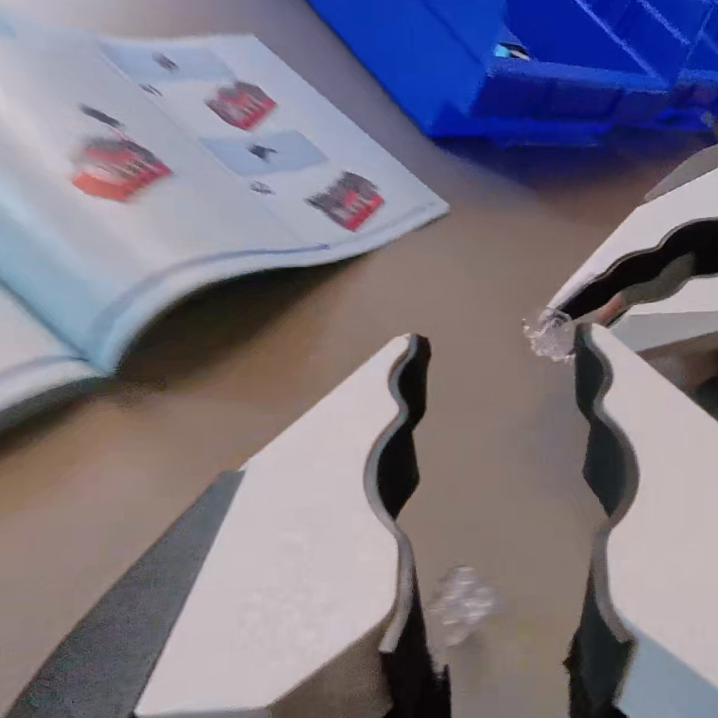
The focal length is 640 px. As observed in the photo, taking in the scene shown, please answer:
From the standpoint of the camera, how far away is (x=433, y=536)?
0.194 metres

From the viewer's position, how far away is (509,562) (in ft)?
0.642

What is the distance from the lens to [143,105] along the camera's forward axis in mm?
253

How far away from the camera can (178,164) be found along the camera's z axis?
23.3 centimetres

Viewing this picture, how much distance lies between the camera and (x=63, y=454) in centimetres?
17.7

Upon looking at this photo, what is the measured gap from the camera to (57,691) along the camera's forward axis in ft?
0.235

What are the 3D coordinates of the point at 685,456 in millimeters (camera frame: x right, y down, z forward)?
(49, 14, 85)

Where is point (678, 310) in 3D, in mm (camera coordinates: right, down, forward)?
(110, -17, 199)

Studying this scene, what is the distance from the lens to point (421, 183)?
1.040 ft

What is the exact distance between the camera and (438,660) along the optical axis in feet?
0.554

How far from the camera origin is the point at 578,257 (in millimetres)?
332

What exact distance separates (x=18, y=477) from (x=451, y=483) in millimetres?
115

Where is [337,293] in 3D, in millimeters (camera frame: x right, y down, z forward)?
(-3, -24, 247)
